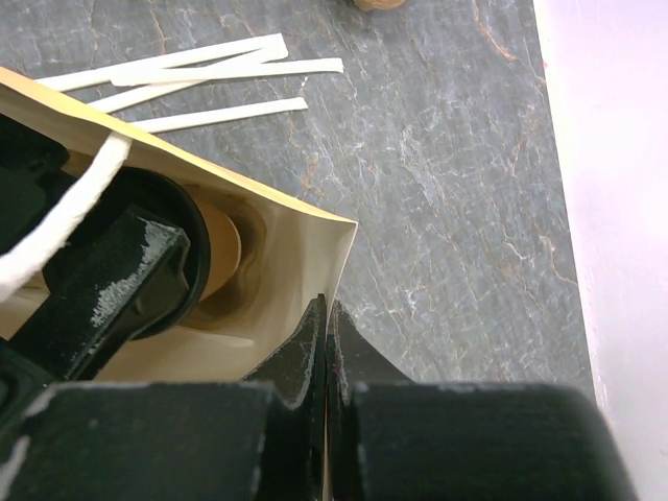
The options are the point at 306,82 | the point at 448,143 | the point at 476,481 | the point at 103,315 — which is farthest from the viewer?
the point at 448,143

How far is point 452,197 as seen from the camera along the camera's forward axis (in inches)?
20.41

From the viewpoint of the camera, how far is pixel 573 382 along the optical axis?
60.2cm

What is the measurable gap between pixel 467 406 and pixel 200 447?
0.068 feet

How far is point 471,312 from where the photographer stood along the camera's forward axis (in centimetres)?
52.6

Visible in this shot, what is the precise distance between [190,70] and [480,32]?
0.39 metres

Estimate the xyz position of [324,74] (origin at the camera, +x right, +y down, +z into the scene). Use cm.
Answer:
(-0.9, -19.6, 45.0)

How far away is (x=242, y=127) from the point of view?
0.41 metres

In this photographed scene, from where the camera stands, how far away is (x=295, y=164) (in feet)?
1.43

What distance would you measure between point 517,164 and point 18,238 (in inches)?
23.11

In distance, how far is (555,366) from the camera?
58.7cm

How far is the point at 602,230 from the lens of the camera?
0.58 meters

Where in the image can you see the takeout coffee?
(221, 251)

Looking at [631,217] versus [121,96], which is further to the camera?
[631,217]

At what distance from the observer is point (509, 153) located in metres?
0.56

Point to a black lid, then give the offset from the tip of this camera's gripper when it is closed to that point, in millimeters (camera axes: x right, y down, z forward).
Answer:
(193, 224), offset (-44, -29, -15)

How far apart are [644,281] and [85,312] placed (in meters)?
0.65

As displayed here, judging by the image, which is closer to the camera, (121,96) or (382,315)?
(121,96)

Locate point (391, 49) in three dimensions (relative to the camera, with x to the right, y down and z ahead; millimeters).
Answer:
(72, -243, 488)
